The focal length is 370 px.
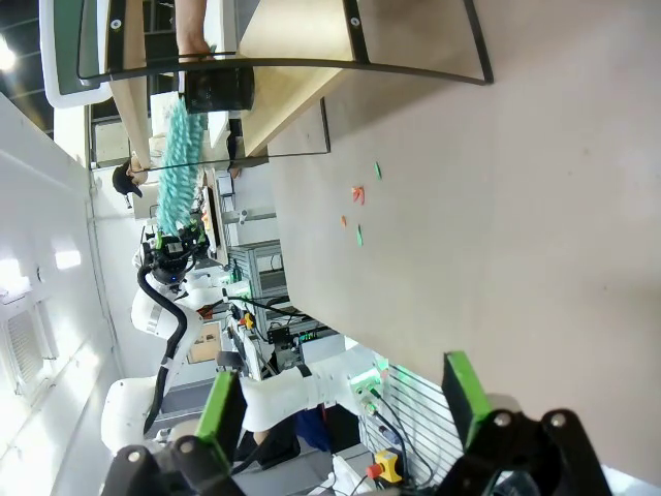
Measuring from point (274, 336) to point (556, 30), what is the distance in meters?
2.518

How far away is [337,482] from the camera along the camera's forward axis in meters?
1.065

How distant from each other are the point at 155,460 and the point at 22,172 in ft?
13.102

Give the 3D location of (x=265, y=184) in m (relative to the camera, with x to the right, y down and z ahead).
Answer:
(-0.696, -0.747, 3.844)

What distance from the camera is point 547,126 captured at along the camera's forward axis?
281 mm

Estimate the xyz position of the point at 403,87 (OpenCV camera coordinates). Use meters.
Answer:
(0.095, -0.224, 0.456)

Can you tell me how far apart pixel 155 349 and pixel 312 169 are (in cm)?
624.1

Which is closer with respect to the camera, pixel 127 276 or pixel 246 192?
pixel 246 192

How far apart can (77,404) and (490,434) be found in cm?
424.2

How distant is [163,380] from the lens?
0.810 m

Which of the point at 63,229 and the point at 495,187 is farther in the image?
the point at 63,229

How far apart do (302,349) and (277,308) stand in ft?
1.101

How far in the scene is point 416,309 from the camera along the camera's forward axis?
0.527 metres

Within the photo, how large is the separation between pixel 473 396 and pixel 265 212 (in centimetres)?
319.7

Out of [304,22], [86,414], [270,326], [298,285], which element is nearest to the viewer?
[304,22]

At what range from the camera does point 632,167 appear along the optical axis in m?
0.215

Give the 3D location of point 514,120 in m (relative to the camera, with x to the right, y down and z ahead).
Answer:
(0.177, -0.130, 0.314)

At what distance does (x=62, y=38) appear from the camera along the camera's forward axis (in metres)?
0.223

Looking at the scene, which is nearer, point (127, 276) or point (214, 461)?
point (214, 461)

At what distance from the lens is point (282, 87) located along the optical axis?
1.343 feet

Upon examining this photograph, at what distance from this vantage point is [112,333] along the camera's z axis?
18.041 ft

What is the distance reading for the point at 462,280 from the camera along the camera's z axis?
430 mm

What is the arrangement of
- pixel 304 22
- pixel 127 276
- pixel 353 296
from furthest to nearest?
pixel 127 276, pixel 353 296, pixel 304 22
